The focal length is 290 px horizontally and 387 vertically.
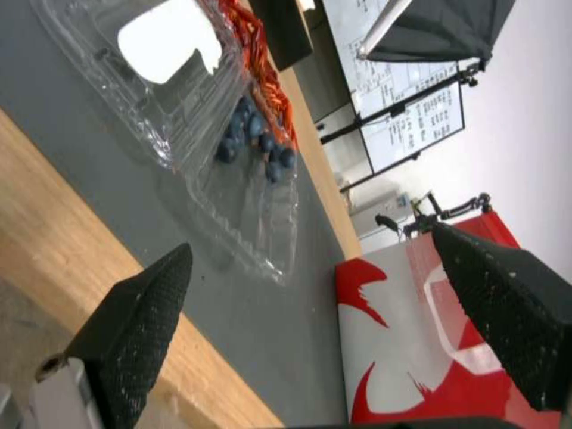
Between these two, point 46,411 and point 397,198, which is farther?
point 397,198

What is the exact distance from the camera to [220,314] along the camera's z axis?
0.731 ft

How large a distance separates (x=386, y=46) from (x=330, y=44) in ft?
5.67

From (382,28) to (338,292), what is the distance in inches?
25.70

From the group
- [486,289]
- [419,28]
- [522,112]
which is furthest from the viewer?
[522,112]

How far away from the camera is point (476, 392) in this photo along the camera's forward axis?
354mm

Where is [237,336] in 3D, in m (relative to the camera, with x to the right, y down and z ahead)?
(-0.039, 0.073, 0.235)

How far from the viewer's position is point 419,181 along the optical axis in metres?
3.02

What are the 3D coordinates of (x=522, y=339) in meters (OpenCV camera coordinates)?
(0.062, 0.024, 0.075)

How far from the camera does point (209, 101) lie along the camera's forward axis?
0.24 meters

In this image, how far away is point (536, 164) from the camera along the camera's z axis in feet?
9.23

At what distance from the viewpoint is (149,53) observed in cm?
19.8

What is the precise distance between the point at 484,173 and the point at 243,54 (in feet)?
10.82

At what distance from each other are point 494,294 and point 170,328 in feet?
0.34

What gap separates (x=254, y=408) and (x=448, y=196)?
334.5 centimetres

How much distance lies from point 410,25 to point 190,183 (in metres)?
0.96

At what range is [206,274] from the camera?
22.1 cm

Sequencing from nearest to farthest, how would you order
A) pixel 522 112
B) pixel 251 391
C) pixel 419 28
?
pixel 251 391, pixel 419 28, pixel 522 112

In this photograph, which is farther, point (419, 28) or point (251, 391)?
point (419, 28)

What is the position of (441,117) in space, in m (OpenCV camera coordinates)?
(1.408, -0.675, 2.599)

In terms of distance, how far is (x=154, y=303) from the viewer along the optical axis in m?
0.09

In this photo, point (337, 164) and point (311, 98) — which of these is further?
point (337, 164)

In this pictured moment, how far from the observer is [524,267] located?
8.2 cm
